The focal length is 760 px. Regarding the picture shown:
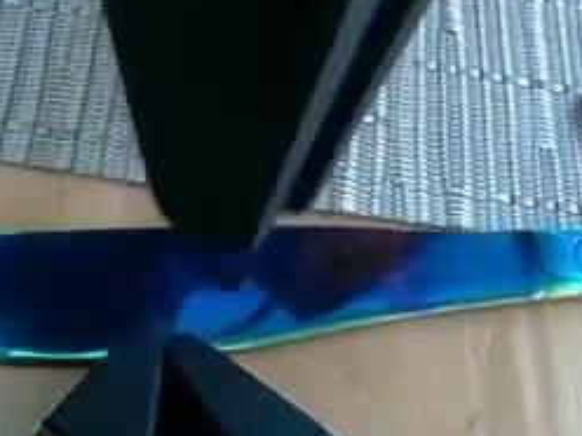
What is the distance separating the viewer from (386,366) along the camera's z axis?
0.396 feet

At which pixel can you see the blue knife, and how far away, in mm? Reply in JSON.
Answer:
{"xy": [299, 273], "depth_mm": 119}

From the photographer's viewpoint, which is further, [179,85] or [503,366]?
[503,366]

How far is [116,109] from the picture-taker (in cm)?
12.7

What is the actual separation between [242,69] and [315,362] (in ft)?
0.205

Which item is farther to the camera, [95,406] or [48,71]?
[48,71]

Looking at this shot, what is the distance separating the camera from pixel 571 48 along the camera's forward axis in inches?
6.42

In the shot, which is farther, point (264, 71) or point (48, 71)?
point (48, 71)

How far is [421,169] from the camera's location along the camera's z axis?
141 mm

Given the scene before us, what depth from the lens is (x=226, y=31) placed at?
0.206 feet

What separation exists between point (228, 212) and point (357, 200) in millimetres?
56

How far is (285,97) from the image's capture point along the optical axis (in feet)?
0.218

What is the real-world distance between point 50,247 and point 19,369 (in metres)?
0.019

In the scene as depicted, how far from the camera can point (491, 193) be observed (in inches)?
5.57

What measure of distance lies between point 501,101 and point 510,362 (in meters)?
0.050

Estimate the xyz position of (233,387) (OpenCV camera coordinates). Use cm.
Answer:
(-0.7, 1.9, 8.5)

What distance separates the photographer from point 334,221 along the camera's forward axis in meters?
0.130

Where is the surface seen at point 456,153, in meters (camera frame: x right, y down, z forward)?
(0.028, -0.011, 0.145)
